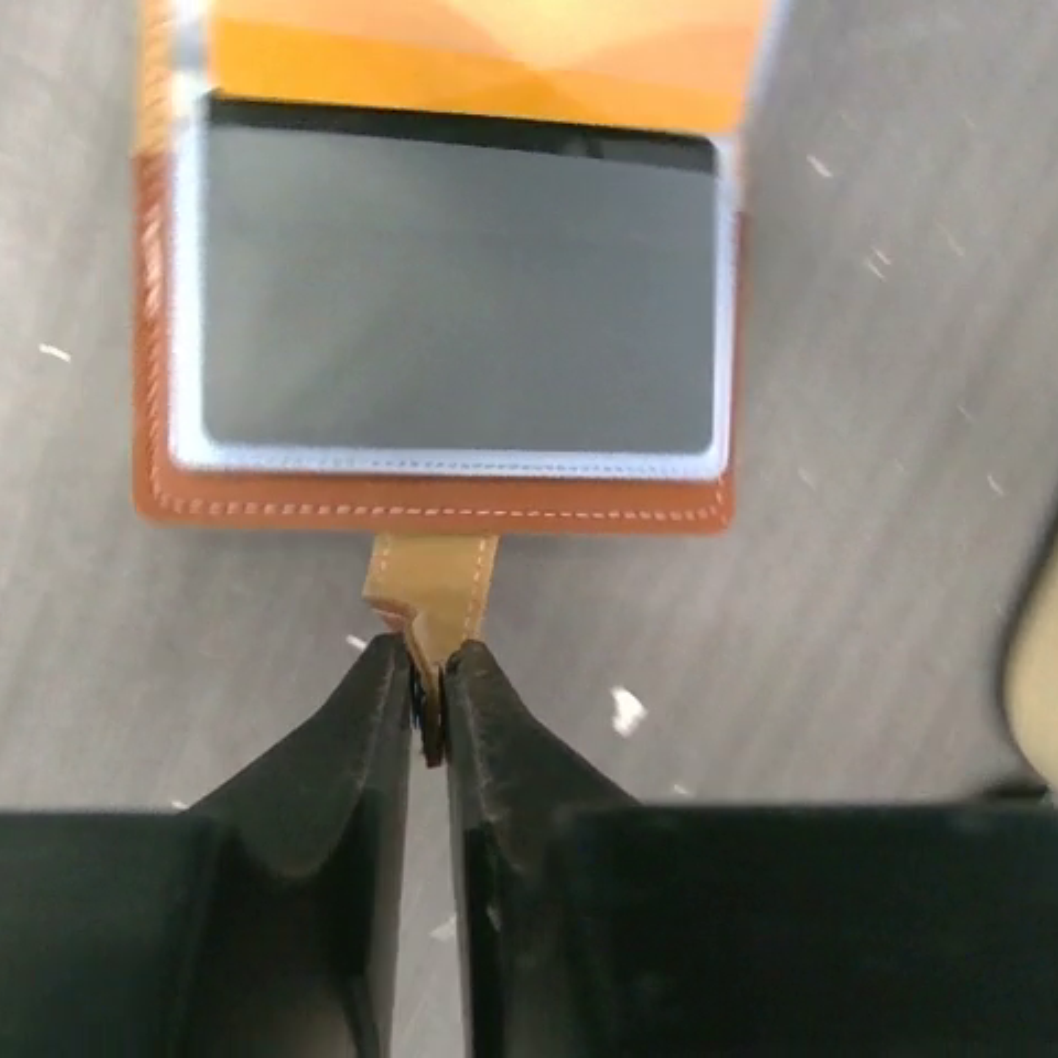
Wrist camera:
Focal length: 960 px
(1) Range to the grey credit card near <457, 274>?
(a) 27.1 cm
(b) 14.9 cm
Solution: b
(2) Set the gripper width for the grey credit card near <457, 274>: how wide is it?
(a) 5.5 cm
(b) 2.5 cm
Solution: a
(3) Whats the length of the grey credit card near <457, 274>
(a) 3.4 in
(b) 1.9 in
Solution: a
